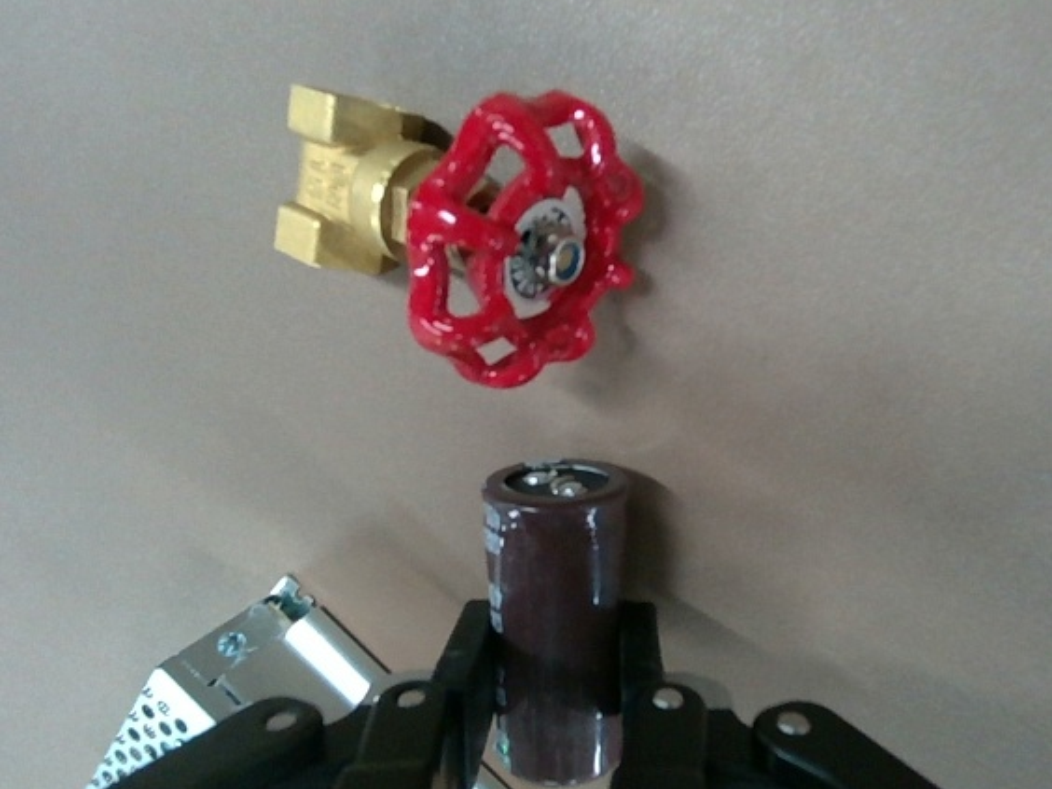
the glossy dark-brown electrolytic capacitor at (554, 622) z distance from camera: 5.6 inches
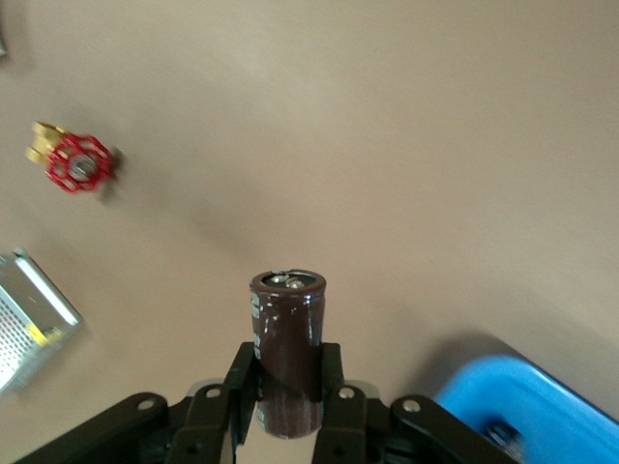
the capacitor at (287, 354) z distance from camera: 5.5 inches
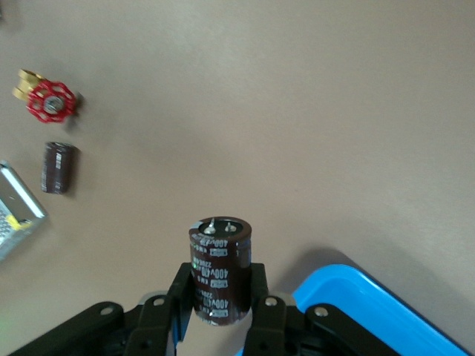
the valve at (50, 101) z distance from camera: 12.9 inches
